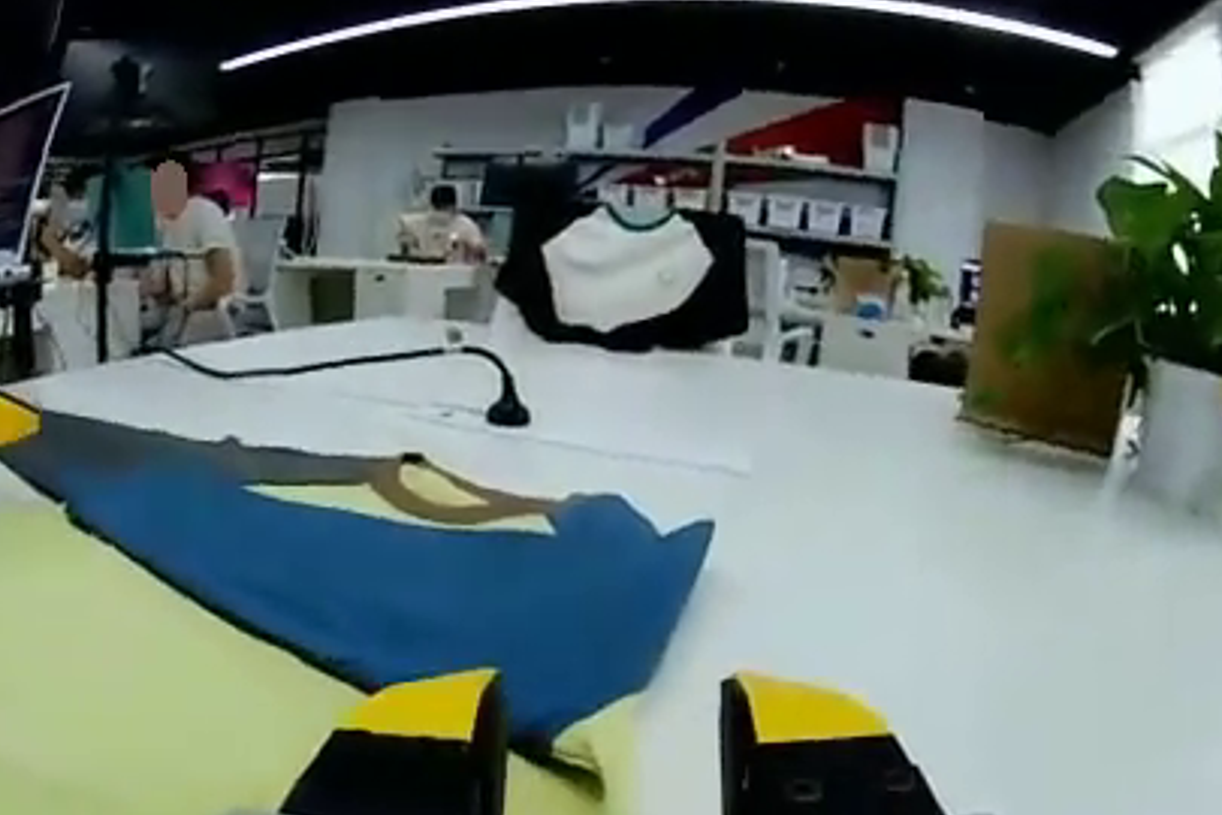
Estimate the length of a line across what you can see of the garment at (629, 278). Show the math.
Actual size ≈ 46.1 cm
Edges: (502, 269), (746, 287)
Size in the image = √((746 - 502)² + (287 - 269)²) = 245 px
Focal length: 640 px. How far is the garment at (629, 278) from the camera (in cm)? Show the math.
Depth = focal length × actual size / size in the image = 640 × 46.1 / 245 = 120.4 cm
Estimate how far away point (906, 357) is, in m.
2.692
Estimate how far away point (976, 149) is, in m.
4.323
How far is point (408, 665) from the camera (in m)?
0.197
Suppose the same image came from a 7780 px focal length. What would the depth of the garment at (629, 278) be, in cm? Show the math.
Depth = focal length × actual size / size in the image = 7780 × 46.1 / 245 = 1463.9 cm
